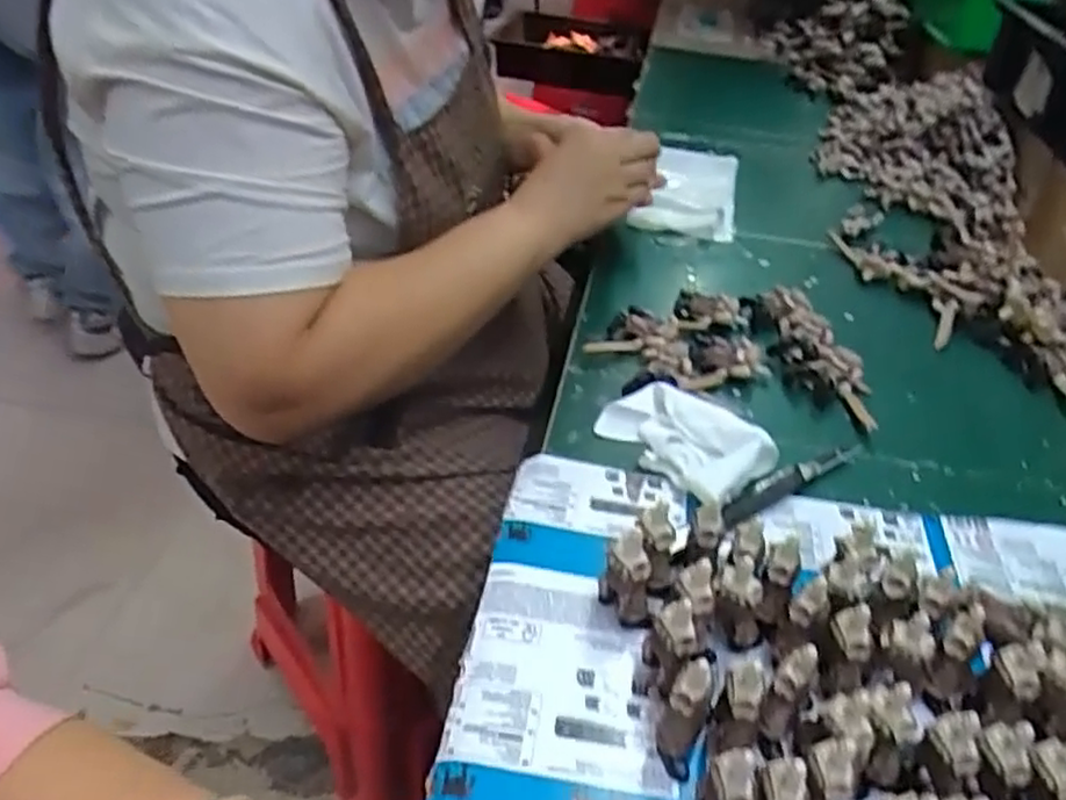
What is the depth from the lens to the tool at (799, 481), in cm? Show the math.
Edge pixels: (722, 521), (860, 445)
Real size parallel to the image plane: about 10.1 cm
Apparent size = sqrt((860 - 722)^2 + (521 - 445)^2) = 158 px
Focal length: about 780 px
Distance from the camera = focal length * real size / apparent size = 780 * 10.1 / 158 = 49.9 cm
